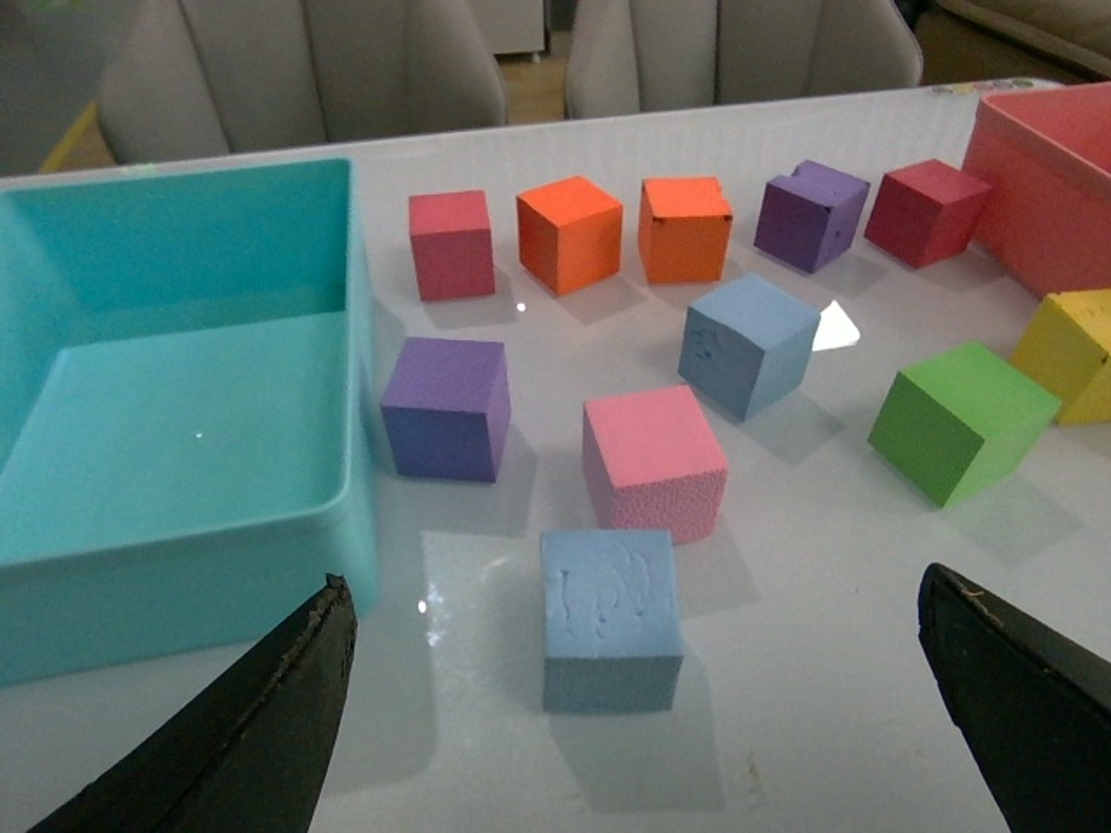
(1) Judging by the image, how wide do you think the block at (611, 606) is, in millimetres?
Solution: Approx. 54 mm
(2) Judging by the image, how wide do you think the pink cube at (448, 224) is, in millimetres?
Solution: Approx. 57 mm
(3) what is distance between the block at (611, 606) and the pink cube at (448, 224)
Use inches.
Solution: Approx. 12.8 in
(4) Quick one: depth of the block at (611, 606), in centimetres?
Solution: Approx. 28.9 cm
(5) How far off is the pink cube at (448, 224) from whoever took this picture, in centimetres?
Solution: Approx. 50.3 cm
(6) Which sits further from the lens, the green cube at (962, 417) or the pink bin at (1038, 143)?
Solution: The pink bin
